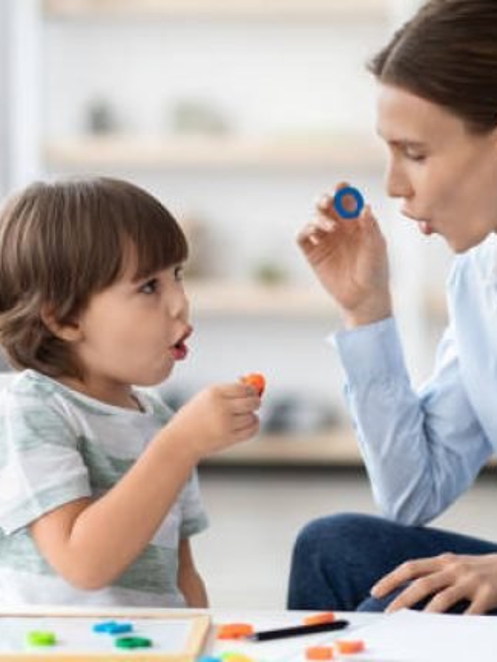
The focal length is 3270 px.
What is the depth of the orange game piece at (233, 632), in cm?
254.2
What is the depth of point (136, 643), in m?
2.50
